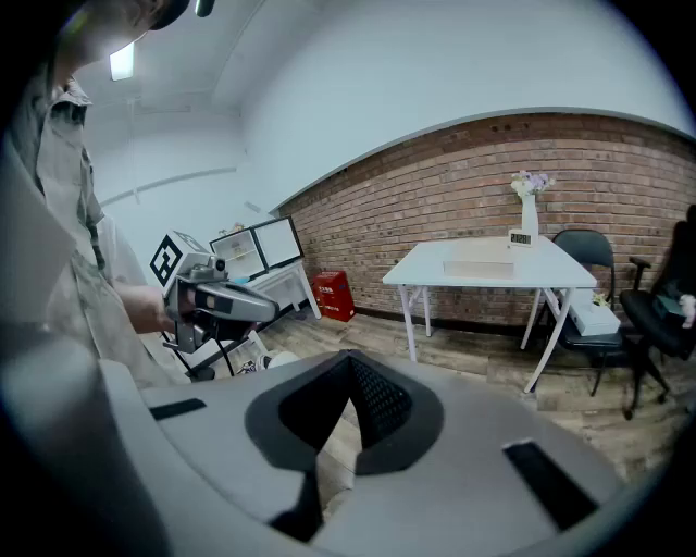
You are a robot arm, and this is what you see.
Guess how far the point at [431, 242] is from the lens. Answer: ~108.5 centimeters
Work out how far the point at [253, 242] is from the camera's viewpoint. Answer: ~148.3 centimeters
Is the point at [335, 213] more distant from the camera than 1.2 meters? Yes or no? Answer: Yes
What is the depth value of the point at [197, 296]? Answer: ~16.8 centimeters
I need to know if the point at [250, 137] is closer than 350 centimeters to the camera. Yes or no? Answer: Yes
